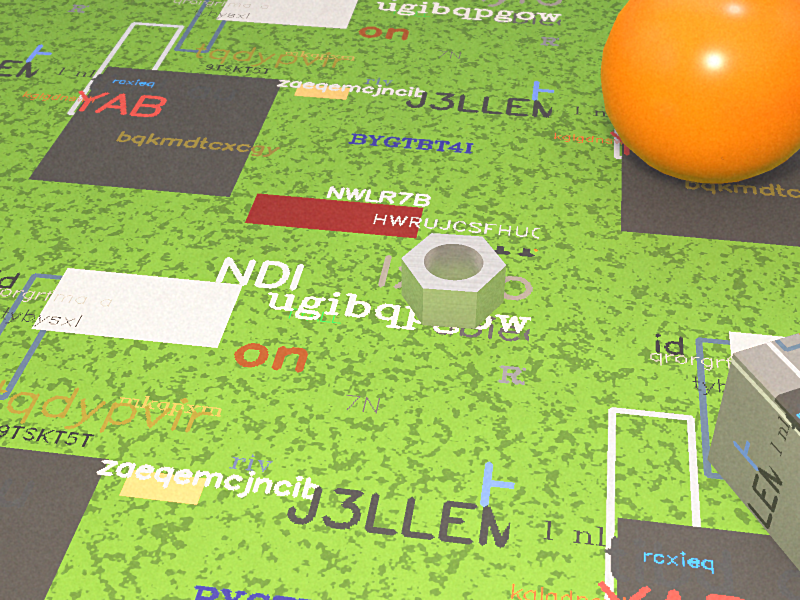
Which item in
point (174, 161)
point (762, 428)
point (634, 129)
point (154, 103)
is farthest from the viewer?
point (154, 103)

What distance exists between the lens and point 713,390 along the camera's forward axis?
0.312 meters

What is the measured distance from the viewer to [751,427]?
0.270 m

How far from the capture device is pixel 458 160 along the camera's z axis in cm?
39.8

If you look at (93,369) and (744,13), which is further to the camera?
(744,13)

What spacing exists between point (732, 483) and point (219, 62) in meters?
0.261

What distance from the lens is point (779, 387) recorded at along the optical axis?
0.852ft

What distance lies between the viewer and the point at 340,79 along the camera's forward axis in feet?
1.446

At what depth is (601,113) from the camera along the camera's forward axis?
42.2 centimetres

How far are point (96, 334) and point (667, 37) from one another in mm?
186

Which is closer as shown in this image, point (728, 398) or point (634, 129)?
point (728, 398)

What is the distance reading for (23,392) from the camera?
311 millimetres

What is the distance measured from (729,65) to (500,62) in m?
0.125

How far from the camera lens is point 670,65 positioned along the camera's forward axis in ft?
1.141

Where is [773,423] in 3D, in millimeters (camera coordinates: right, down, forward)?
(83, 27, 261)

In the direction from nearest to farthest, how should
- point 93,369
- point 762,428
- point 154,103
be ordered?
point 762,428 → point 93,369 → point 154,103

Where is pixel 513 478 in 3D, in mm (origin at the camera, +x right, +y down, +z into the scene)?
(28, 44, 288)

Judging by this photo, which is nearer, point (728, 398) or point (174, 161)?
point (728, 398)

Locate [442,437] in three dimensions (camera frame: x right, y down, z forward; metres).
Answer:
(0.011, 0.035, 0.299)

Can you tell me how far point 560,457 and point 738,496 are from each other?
4.3cm

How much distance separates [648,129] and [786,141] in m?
0.041

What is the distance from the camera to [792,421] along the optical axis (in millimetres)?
254

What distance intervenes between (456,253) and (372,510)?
9.1 centimetres
